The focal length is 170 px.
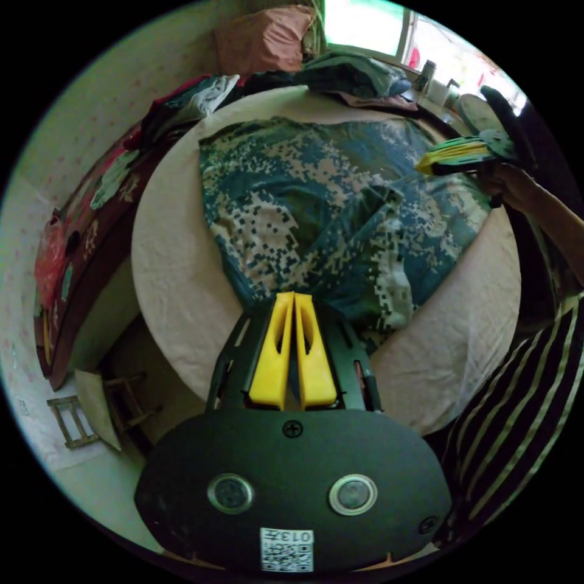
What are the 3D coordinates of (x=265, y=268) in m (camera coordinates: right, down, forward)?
(-0.040, -0.037, 0.228)

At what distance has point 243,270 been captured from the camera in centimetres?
22.5

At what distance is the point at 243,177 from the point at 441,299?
1.318ft

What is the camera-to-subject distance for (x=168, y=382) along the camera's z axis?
38.95 inches

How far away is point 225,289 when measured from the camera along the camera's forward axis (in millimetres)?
227

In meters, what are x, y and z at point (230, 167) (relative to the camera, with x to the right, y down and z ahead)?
(-0.125, -0.248, 0.263)

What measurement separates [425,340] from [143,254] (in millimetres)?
513

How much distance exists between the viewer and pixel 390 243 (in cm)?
21.7

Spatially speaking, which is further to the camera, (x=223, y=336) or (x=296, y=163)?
(x=296, y=163)

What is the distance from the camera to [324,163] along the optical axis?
265 mm

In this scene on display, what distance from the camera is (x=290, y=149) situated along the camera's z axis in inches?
10.79

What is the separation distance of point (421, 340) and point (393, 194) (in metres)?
0.235

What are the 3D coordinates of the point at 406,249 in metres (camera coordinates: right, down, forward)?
(0.170, -0.070, 0.223)

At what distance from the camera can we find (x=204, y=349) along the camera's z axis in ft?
0.699

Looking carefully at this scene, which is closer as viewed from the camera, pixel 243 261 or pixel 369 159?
pixel 243 261

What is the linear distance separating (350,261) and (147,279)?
339 millimetres

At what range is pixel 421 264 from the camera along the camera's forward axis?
0.711ft

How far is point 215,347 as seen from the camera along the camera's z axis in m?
0.213

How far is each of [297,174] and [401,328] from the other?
0.304 metres

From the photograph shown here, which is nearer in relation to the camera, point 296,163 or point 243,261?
point 243,261

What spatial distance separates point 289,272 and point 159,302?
0.724 ft
